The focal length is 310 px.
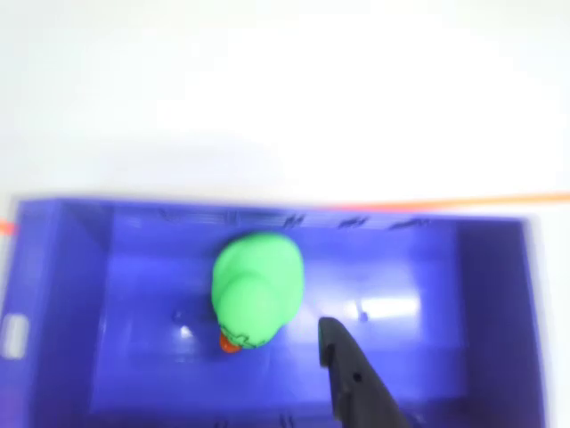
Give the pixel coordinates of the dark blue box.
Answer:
(53, 295)

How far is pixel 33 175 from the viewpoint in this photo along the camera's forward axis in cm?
21.8

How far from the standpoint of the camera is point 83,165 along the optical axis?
0.224 meters

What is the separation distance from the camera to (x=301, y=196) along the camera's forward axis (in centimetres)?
23.1

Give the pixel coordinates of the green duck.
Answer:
(256,289)
